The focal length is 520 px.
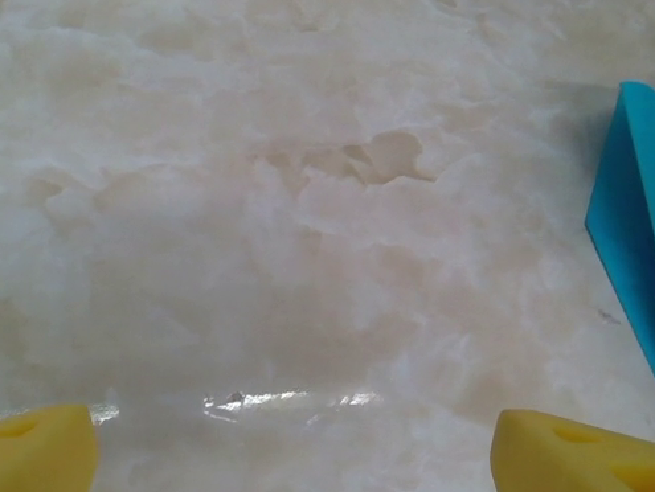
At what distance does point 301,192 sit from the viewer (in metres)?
0.226

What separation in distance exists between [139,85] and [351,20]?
0.366 ft

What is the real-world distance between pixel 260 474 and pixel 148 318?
0.071 meters

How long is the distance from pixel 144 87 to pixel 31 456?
0.182 metres

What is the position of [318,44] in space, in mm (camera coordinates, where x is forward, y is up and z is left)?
(251, 98, 5)

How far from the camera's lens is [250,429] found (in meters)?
0.192

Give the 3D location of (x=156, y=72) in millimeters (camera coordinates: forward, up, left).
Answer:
(223, 76, 75)

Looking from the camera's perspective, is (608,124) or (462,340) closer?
(462,340)

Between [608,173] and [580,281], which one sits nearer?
[580,281]

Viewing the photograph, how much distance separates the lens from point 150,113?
0.709ft

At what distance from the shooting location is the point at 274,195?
22.2 centimetres

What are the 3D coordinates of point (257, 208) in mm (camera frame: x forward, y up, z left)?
(218, 16, 30)

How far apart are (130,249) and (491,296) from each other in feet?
0.515

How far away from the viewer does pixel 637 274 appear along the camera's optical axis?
264mm

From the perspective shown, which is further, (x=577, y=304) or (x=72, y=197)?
(x=577, y=304)

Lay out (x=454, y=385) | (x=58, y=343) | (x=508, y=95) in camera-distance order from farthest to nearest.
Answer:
(x=508, y=95)
(x=454, y=385)
(x=58, y=343)

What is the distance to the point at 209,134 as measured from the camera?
8.72 inches

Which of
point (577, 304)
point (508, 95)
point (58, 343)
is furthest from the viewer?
point (508, 95)

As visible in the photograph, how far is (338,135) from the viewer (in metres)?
0.240

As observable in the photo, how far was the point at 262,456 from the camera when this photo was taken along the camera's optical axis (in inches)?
7.51

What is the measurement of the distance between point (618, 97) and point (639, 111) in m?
0.027

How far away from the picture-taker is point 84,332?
0.605 feet
